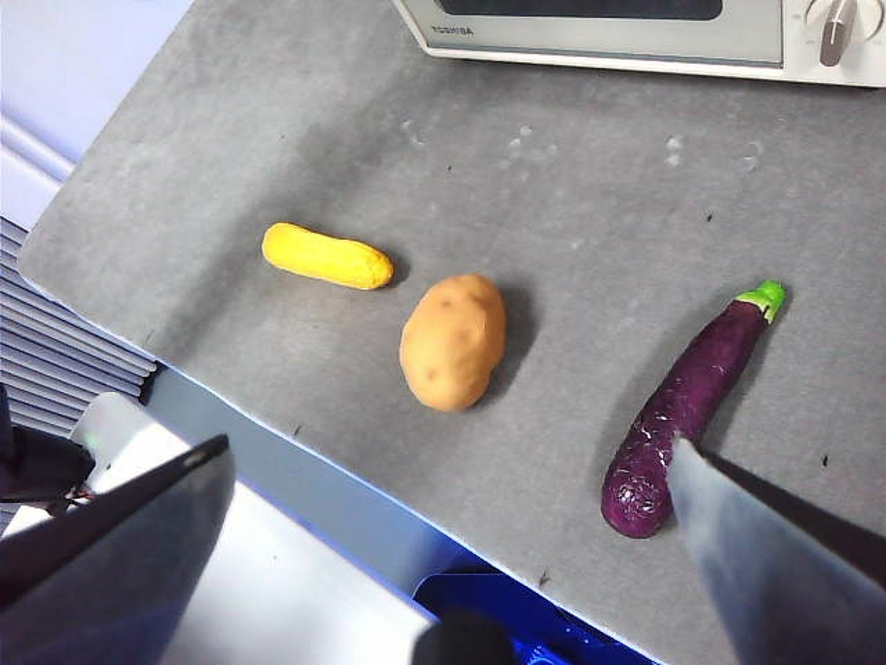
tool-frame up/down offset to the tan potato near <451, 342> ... 3 in down
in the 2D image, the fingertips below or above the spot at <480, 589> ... above
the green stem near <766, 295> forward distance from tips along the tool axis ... 9 in
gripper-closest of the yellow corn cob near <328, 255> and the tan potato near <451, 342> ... the tan potato
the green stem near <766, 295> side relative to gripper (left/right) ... right
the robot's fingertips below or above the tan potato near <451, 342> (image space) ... below
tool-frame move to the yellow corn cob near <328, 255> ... 4 in left; 2 in down; 14 in forward
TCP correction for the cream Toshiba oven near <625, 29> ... 5 in right; 4 in up
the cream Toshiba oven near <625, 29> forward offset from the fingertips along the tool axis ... 14 in
